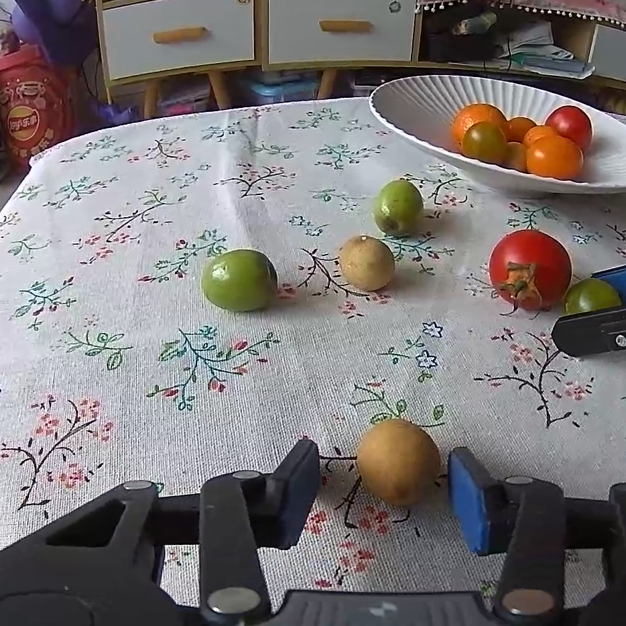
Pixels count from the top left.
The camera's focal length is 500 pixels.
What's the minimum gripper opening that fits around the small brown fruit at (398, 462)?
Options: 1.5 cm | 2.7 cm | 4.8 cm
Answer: 2.7 cm
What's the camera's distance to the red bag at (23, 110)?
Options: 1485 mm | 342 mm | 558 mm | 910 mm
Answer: 910 mm
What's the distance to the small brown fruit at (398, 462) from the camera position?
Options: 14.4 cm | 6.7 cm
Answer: 14.4 cm
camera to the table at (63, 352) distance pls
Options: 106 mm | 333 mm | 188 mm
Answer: 188 mm
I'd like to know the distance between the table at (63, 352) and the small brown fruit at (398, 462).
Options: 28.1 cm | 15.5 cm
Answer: 15.5 cm
